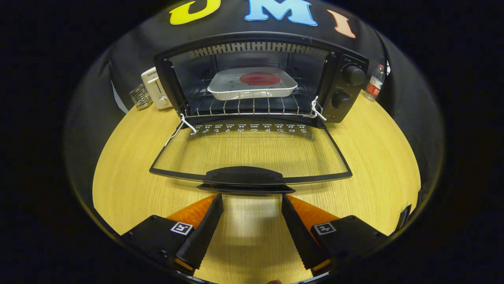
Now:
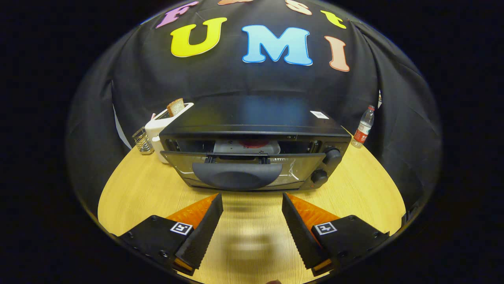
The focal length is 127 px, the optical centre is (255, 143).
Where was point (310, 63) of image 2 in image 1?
[317, 22]
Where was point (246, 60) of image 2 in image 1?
[248, 17]
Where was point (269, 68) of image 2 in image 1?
[273, 23]
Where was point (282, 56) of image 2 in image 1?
[287, 14]
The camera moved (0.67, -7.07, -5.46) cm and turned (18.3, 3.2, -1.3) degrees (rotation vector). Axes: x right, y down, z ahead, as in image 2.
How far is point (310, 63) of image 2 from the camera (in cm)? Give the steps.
Same point in image 1: (317, 22)
Lens distortion: too large to triangulate
Depth ≈ 48.5 cm
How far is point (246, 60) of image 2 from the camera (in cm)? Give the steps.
Same point in image 1: (248, 17)
Lens distortion: too large to triangulate
Depth ≈ 48.0 cm
